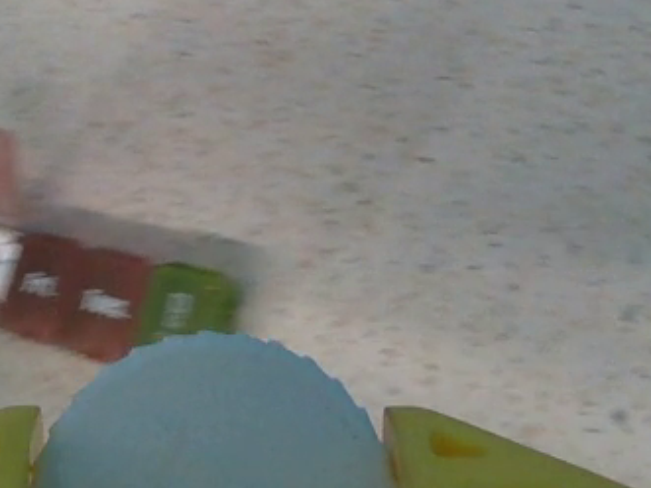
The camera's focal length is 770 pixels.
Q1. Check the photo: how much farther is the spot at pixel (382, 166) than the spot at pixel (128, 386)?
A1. 0.199 m

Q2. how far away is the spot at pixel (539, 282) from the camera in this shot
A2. 0.268 m

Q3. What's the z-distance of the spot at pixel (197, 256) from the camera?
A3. 0.290 m

